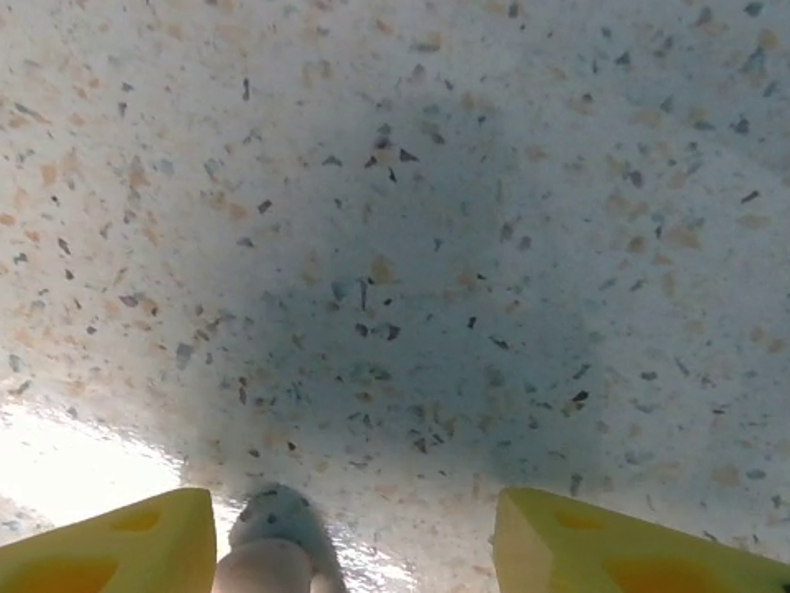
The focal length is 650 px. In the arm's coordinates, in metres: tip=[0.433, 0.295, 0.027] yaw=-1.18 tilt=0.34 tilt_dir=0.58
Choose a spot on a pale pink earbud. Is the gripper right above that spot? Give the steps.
Pale pink earbud: pixel (281, 587)
Where the gripper would land: (358, 484)
Offset right in the picture ≈ -0.011 m
Offset up in the picture ≈ -0.013 m
Picture right, in the arm's axes = (cos(yaw), sin(yaw)) = (cos(-1.18), sin(-1.18)) = (0.381, -0.925)
Picture up, in the arm's axes = (-sin(yaw), cos(yaw)) = (0.925, 0.381)
Move = offset right × picture right + offset up × picture up = -0.011 × (0.381, -0.925) + (-0.013) × (0.925, 0.381) = (-0.016, 0.005) m
New position = tip + move = (0.433, 0.295) + (-0.016, 0.005) = (0.417, 0.300) m
Distance to move = √((-0.016)² + 0.005²) = 0.017 m
Lined up (within 0.02 m)? 0.017 < 0.02, so yes
